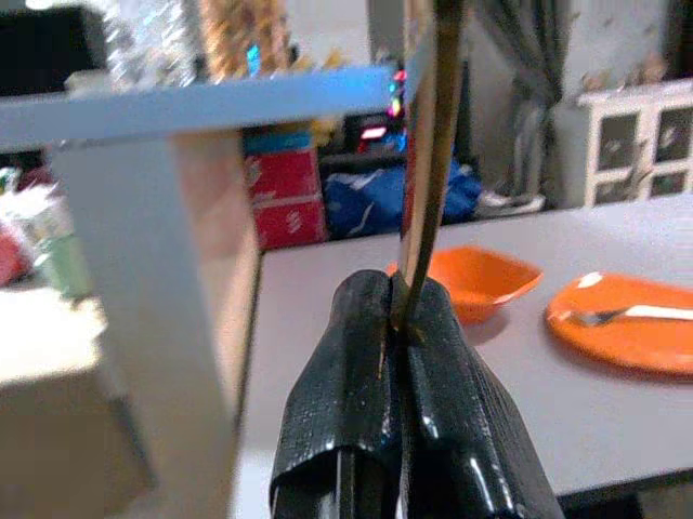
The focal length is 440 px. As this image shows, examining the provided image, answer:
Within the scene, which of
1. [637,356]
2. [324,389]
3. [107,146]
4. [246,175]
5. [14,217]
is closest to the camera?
[324,389]

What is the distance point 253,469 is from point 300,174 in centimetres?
68.5

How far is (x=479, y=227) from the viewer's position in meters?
0.946

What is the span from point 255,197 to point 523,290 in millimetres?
611

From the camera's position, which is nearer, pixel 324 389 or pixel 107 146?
pixel 324 389

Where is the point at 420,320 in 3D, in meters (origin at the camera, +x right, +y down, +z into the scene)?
(0.012, 0.010, 0.075)

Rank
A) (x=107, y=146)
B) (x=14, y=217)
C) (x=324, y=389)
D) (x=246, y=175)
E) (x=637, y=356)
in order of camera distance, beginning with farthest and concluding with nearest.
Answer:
(x=246, y=175)
(x=14, y=217)
(x=637, y=356)
(x=107, y=146)
(x=324, y=389)

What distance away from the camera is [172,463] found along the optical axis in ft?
1.458

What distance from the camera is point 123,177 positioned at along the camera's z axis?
0.366 metres

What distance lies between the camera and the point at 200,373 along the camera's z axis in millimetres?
421

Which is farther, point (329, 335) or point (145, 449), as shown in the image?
point (145, 449)

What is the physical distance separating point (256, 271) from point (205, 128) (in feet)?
1.609

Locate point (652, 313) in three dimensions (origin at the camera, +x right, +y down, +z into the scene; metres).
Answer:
(0.368, 0.064, 0.538)

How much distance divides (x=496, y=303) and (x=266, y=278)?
42.0 centimetres

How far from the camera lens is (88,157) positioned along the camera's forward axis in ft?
1.177

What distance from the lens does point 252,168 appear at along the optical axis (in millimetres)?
930

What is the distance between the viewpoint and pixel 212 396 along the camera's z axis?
1.398 feet

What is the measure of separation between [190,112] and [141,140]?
4.6 cm

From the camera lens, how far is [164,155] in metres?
0.369

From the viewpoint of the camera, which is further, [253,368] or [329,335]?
[253,368]

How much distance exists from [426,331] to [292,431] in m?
0.026

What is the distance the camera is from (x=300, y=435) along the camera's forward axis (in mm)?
60

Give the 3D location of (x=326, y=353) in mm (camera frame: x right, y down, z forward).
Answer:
(-4, 15, 70)
